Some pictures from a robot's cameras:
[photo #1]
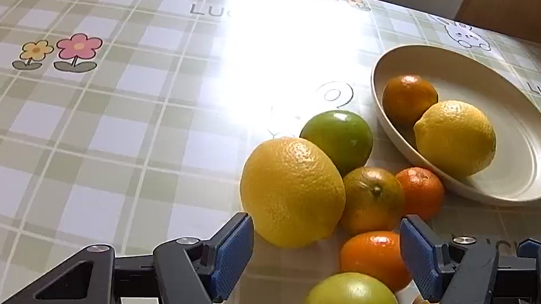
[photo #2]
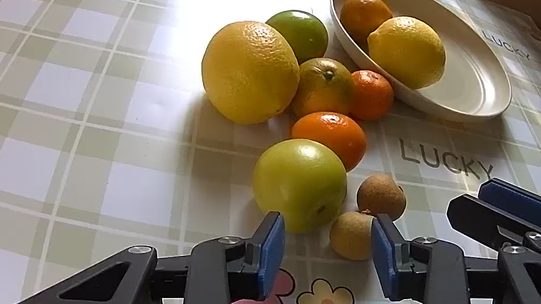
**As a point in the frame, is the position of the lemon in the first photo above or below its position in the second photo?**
Below.

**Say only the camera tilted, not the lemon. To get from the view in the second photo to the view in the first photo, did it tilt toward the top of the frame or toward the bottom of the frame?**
Toward the top of the frame.

